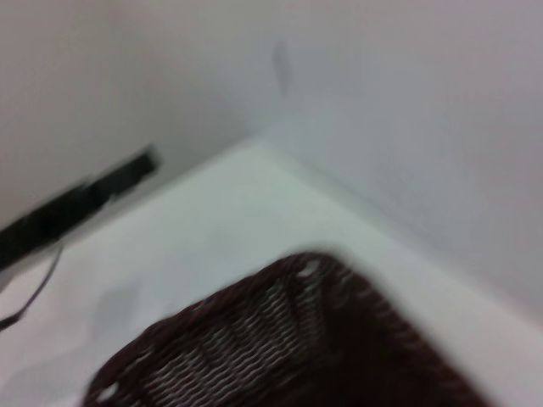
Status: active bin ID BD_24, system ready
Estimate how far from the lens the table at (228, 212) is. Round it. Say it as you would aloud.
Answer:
thirty inches
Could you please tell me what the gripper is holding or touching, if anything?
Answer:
Nothing that can be seen
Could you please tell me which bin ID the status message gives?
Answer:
BD_24
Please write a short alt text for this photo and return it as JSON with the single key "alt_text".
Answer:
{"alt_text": "Blurry view of a dark brown woven basket on a white surface in a corner, with a black bar at the left"}
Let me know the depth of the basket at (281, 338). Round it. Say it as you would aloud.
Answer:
twenty inches
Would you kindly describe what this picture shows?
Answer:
A blurry close view shows part of a dark brown woven container on a white surface beside pale walls, with a long black object and a thin dark cord at the left edge.
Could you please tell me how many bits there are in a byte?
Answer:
Eight bits
